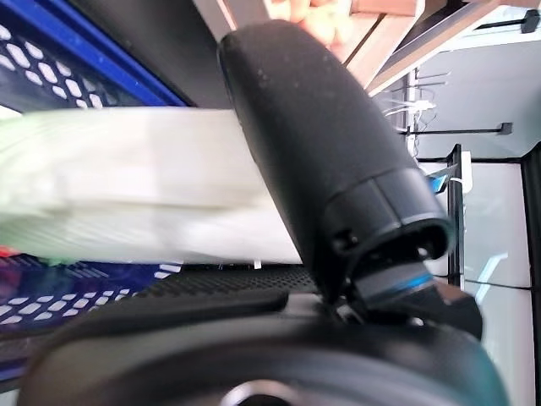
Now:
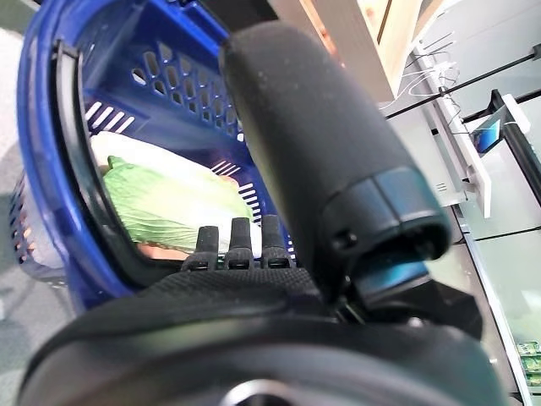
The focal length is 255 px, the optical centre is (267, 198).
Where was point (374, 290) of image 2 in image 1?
on the gripper
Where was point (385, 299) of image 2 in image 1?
on the gripper
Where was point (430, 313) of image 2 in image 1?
on the gripper
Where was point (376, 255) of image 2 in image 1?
on the gripper
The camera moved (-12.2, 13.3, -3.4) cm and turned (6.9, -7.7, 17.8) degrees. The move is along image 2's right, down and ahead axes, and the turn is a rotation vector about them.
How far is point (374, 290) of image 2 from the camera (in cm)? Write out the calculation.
Match in image 1: it moves with the camera, so can't triangulate
Estimated depth ~ 5.9 cm
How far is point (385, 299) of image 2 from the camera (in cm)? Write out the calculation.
Match in image 1: it moves with the camera, so can't triangulate
Estimated depth ~ 5.8 cm
